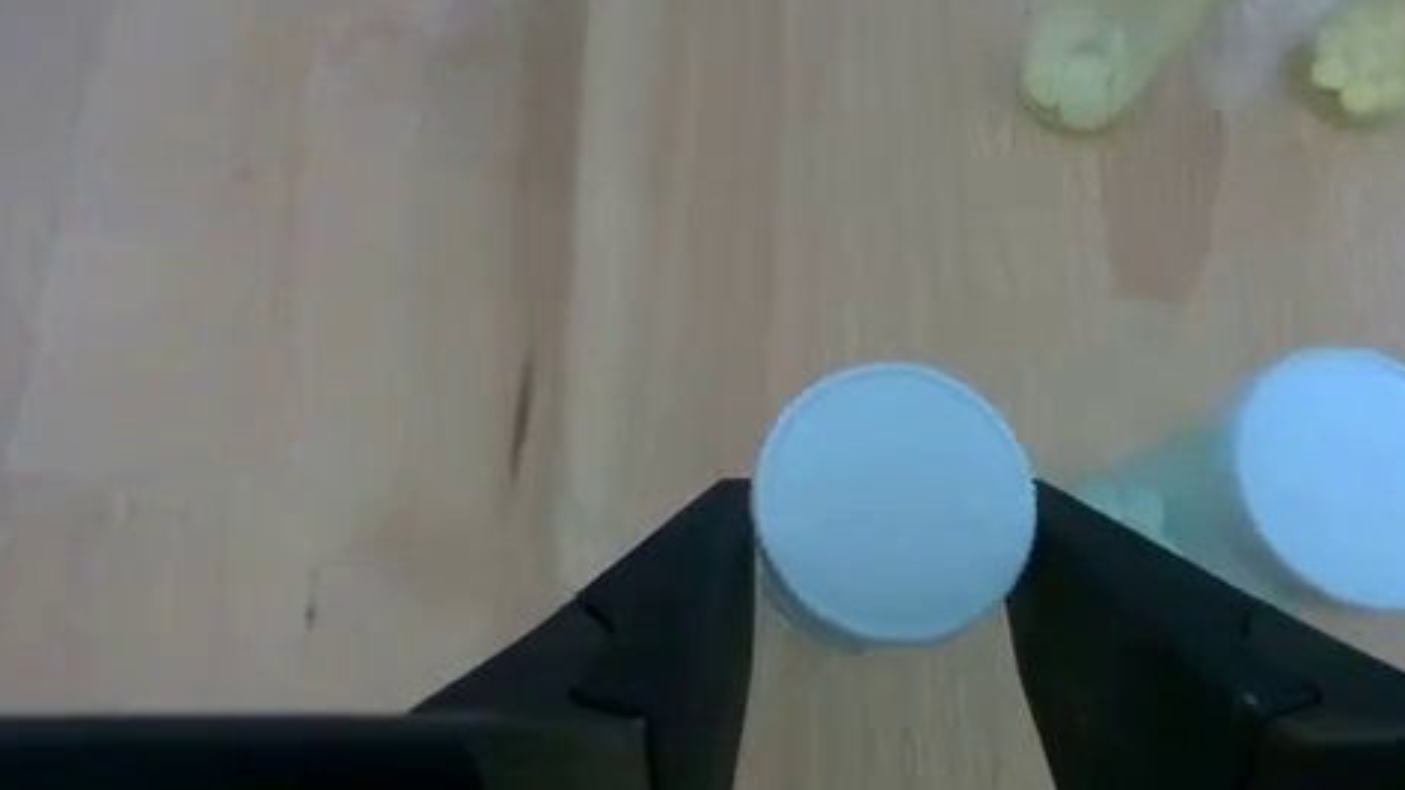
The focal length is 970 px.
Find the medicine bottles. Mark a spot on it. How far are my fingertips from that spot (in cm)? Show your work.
Where the fingertips would meet: pixel (876, 535), depth ≈ 11.0 cm
Medicine bottles: pixel (895, 500), depth ≈ 9.2 cm
Ahead = object depth - fingertip depth = 9.2 - 11.0 = -1.8 cm
Right of the fingertips ≈ 0.0 cm
Down from the fingertips ≈ -0.6 cm
Total distance = sqrt(ahead^2 + right^2 + down^2) = sqrt((-1.8)^2 + 0.0^2 + (-0.6)^2) = 1.9 cm
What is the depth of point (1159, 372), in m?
0.162
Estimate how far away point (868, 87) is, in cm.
17.4
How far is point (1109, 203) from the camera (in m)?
0.171
